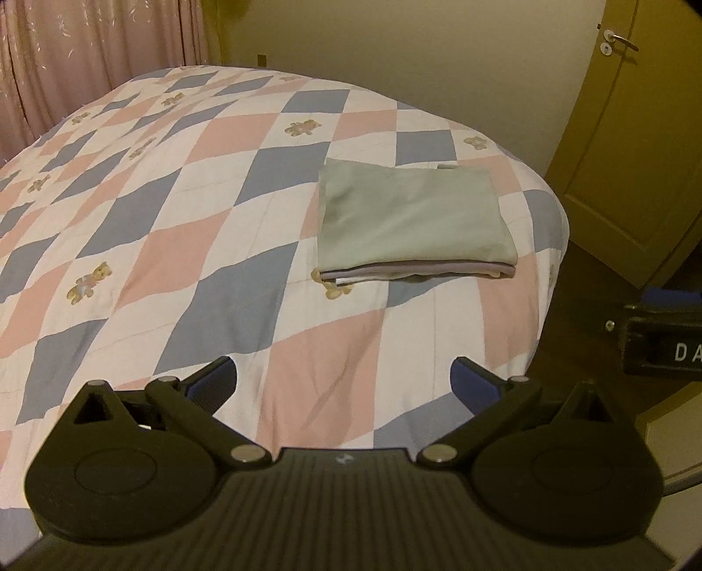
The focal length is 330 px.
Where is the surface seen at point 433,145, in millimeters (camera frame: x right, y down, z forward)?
(177, -278, 605)

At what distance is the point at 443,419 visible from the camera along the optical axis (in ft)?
0.955

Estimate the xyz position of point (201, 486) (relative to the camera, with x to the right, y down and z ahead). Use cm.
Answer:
(-2.6, 3.7, 4.8)

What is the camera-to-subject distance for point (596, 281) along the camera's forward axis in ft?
3.945

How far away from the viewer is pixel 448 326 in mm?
355

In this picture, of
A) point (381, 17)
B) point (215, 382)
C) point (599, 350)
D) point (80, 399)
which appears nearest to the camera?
point (80, 399)

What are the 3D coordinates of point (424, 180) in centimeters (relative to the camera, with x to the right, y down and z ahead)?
(11.5, -15.0, 45.4)

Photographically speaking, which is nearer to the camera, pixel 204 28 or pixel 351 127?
pixel 351 127

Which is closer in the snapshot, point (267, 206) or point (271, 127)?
point (267, 206)

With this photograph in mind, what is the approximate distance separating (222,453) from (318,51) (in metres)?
1.983

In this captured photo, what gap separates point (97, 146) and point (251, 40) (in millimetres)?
1549

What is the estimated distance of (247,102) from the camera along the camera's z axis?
0.626 meters

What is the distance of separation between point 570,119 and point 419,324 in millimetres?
1240

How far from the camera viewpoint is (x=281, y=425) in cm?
28.2

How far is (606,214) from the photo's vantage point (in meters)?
1.120

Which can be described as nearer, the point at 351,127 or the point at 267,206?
the point at 267,206

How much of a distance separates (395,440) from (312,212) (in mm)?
310

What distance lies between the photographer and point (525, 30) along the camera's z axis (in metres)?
0.929

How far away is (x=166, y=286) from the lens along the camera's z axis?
380 millimetres

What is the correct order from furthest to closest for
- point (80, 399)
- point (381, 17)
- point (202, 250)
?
point (381, 17), point (202, 250), point (80, 399)

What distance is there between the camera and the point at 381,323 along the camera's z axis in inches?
14.31

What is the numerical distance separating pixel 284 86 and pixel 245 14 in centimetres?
146.3

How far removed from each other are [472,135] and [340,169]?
418 millimetres
